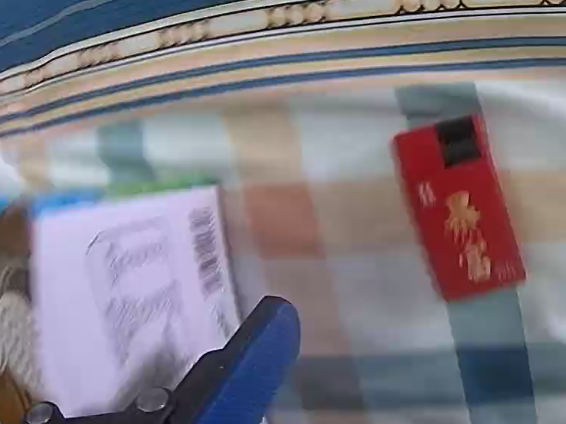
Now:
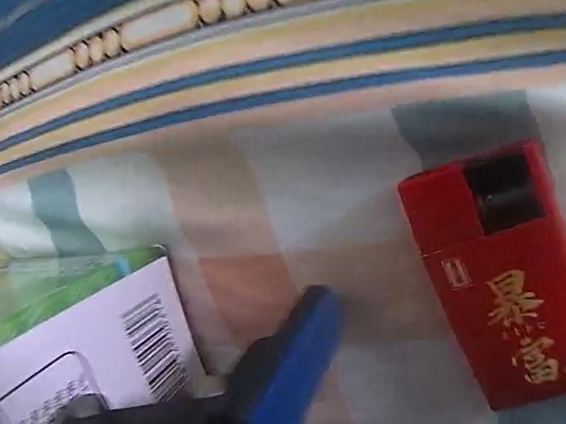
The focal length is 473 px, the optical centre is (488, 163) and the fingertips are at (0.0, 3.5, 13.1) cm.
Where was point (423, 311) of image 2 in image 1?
[402, 223]
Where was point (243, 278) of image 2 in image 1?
[276, 201]
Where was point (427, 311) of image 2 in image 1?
[405, 223]
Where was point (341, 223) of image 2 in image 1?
[353, 162]
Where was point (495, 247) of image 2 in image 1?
[451, 178]
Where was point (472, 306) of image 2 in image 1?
[435, 216]
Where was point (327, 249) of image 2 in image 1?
[340, 180]
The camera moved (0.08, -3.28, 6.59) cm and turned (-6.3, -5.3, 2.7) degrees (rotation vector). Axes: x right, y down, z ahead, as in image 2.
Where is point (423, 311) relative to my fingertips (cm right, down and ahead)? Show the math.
In image 1: (402, 223)
Lens distortion: small
Without the rotation = (402, 223) rotated by (6.3, 5.3, -2.7) degrees = (449, 173)
Shift in y = 173 - 311 = -138 px
Pixels from centre = 173 - 163 = 10 px
Depth = (focal length * move down - pixels from centre * move ahead) / shift = (473 * (-3.28) - 10 * 6.59) / (-138) = (-1551.44 - 65.9) / (-138) = -1617.34 / (-138) = 11.7 cm
Right of the camera ≈ -1.7 cm
Down from the camera ≈ 3.8 cm
Offset = (right, down, depth) - fingertips = (-1.7, 3.8, 11.7) - (0.0, 3.5, 13.1) = (-1.7, 0.3, -1.4) cm
Between the fingers? yes
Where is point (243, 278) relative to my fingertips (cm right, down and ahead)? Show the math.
In image 1: (276, 201)
Lens distortion: too large to triangulate
Depth ≈ 11.5 cm
Right of the camera ≈ -6.8 cm
Down from the camera ≈ 3.2 cm
Offset = (right, down, depth) - fingertips = (-6.8, 3.2, 11.5) - (0.0, 3.5, 13.1) = (-6.8, -0.3, -1.6) cm
Between the fingers? no
